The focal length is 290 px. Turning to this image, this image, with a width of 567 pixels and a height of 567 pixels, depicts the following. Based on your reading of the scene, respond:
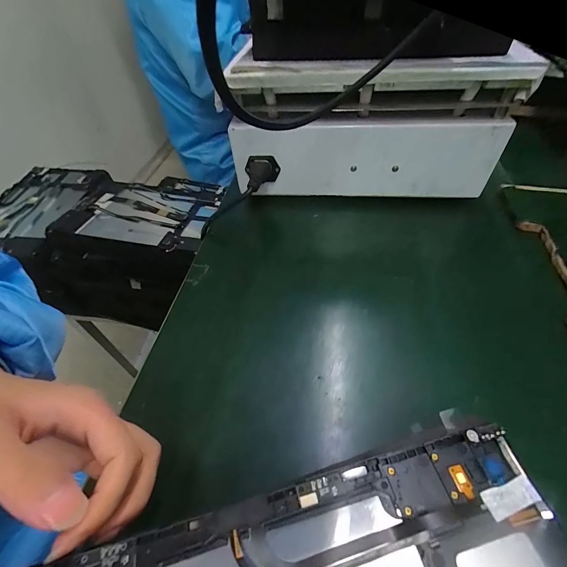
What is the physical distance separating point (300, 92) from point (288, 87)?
1.3cm

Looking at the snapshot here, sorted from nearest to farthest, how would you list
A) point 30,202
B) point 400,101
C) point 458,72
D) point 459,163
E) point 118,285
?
point 458,72 < point 400,101 < point 459,163 < point 118,285 < point 30,202

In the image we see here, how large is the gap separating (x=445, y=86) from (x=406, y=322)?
1.105 feet

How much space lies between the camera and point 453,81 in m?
0.265

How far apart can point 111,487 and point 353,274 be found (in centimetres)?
39.9

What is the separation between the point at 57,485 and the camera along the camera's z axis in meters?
0.124

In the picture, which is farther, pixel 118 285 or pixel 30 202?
pixel 30 202

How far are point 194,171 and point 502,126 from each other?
75.9 centimetres

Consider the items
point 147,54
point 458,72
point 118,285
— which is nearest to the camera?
point 458,72

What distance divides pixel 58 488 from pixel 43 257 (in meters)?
0.438

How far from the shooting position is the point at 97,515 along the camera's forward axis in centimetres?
12.6

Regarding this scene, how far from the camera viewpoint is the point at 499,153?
31.4 centimetres

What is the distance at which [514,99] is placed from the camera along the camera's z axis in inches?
10.69

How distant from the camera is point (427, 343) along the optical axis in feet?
1.612

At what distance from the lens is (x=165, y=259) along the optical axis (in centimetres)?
41.2

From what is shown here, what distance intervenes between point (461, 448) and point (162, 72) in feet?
2.921

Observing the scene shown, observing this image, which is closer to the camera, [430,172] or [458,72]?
[458,72]

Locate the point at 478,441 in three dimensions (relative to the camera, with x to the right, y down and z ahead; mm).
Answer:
(90, 73, 134)

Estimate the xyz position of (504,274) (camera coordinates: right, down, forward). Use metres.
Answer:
(0.288, -0.012, 0.379)

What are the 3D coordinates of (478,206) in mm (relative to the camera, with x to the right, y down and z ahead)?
(240, -95, 356)

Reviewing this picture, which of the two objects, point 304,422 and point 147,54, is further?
point 147,54

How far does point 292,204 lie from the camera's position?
39.5 centimetres

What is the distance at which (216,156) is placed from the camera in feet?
2.557
